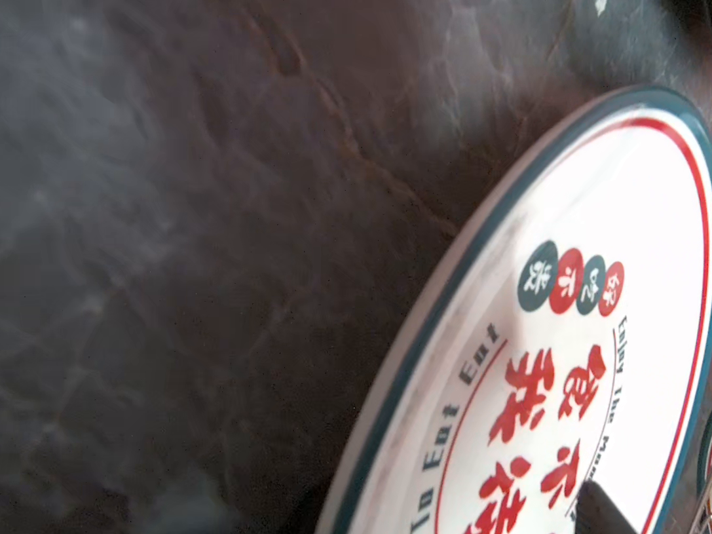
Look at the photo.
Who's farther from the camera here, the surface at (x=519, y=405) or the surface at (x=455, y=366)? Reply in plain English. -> The surface at (x=519, y=405) is further.
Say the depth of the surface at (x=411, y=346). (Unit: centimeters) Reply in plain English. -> Around 7.4 cm.
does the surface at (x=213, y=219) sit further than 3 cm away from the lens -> yes
